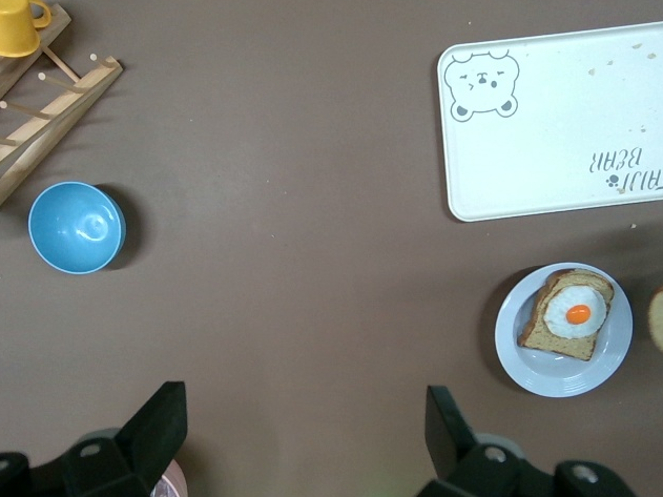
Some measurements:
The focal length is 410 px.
distance from camera to the spot at (390, 256)?

65.4 centimeters.

Find the depth of the spot at (536, 39).

61.8 centimeters.

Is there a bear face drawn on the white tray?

Yes, a bear face is drawn on the white tray.

I'd like the distance from the camera to the spot at (544, 62).

62.2 centimeters.

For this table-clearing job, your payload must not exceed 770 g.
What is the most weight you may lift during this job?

The most I may lift is 770 g.

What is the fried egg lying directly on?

A slice of bread

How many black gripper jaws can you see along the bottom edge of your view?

There are two black gripper jaws.

i need the depth for the plate at (519, 358)

64.9 centimeters.

